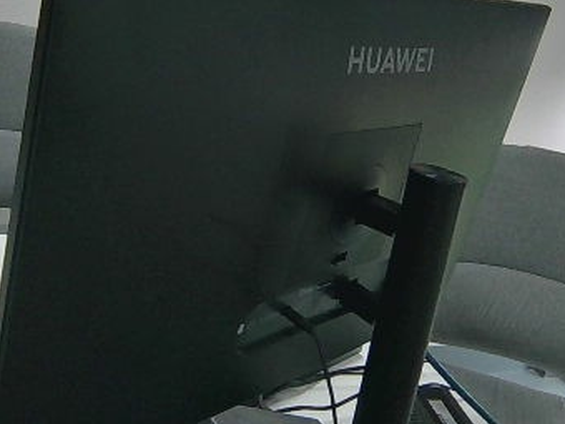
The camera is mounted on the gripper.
Please verify whether the lens is less than 700 mm from the point at 316,193. Write 1 for yes and 0 for no.

1

How far away does the monitor located at 231,208 sit from the point where this was shot? I need it in mm.

Around 472 mm

Could you estimate how far the point at 527,187 is from the camera? I need it in mm.

Around 1532 mm

